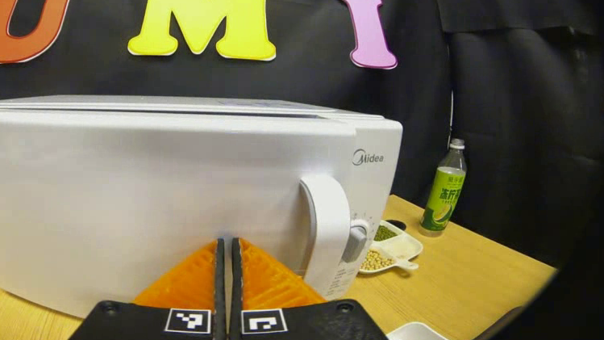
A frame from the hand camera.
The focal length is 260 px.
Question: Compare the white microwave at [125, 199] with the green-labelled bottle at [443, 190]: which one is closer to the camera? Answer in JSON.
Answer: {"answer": "white microwave"}

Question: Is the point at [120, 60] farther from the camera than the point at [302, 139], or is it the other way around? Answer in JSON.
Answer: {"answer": "point at [120, 60]"}

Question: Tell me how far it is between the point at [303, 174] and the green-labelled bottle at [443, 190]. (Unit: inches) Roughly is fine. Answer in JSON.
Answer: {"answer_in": 16}

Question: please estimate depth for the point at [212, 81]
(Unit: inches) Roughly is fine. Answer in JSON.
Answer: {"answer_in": 21}

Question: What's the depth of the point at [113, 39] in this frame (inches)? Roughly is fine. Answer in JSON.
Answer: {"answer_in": 15}

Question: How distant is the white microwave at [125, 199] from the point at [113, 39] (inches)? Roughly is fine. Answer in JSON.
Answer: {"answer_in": 21}

